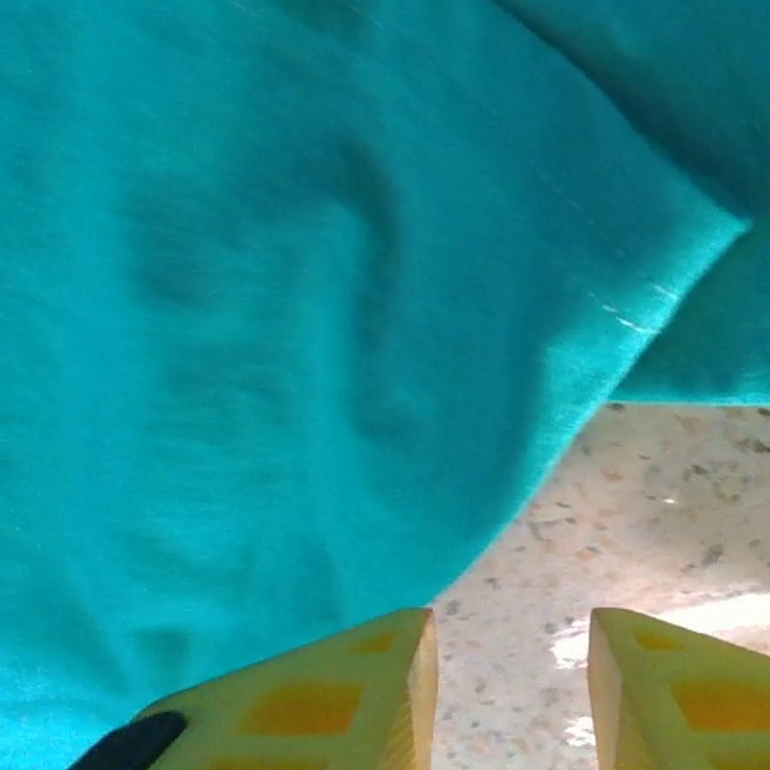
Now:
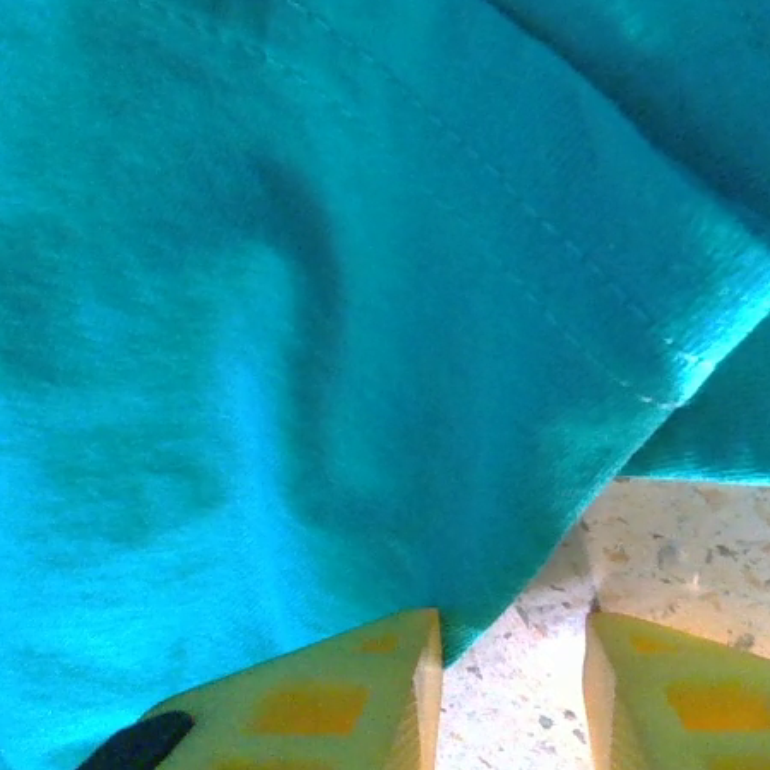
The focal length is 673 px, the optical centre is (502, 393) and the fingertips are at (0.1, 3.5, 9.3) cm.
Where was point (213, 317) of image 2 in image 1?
[300, 261]
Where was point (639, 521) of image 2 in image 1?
[630, 444]
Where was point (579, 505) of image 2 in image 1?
[577, 420]
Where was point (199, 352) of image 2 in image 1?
[287, 290]
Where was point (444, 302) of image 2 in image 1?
[476, 253]
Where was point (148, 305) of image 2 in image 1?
[252, 248]
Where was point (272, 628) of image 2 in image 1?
[324, 543]
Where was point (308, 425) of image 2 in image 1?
[366, 354]
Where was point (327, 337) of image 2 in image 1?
[385, 282]
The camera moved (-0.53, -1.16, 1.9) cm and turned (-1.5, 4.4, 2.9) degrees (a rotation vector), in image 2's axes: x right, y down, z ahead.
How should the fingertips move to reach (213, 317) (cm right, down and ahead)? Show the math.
In image 1: (300, 261)
Lens distortion: small
Without the rotation = (300, 261) rotated by (1.5, -4.4, -2.9) degrees = (234, 251)
Parallax in y = 251 - 317 = -66 px
Pixels from centre = 251 - 393 = -142 px
Depth = (focal length × move down - pixels from centre × move ahead) / parallax = (673 × (-1.16) - (-142) × 1.9) / (-66) = (-780.68 - (-269.8)) / (-66) = -510.88 / (-66) = 7.7 cm
Right of the camera = (x - centre x) × depth / focal length = (213 - 502) × 7.7 / 673 = -3.3 cm
Down from the camera = (y - centre y) × depth / focal length = (317 - 393) × 7.7 / 673 = -0.9 cm
From the fingertips = (right, down, depth) - fingertips = (-3.3, -0.9, 7.7) - (0.1, 3.5, 9.3) = (-3.4, -4.4, -1.6) cm
If I closed now, would that point be between the fingertips? no
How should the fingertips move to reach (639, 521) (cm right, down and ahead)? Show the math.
In image 1: (630, 444)
Lens distortion: small
Without the rotation = (630, 444) rotated by (1.5, -4.4, -2.9) degrees = (579, 421)
Parallax in y = 421 - 521 = -100 px
Pixels from centre = 421 - 393 = 28 px
Depth = (focal length × move down - pixels from centre × move ahead) / parallax = (673 × (-1.16) - 28 × 1.9) / (-100) = (-780.68 - 53.2) / (-100) = -833.88 / (-100) = 8.3 cm
Right of the camera = (x - centre x) × depth / focal length = (639 - 502) × 8.3 / 673 = 1.7 cm
Down from the camera = (y - centre y) × depth / focal length = (521 - 393) × 8.3 / 673 = 1.6 cm
From the fingertips = (right, down, depth) - fingertips = (1.7, 1.6, 8.3) - (0.1, 3.5, 9.3) = (1.6, -1.9, -1.0) cm
If I closed now, would that point be between the fingertips? no
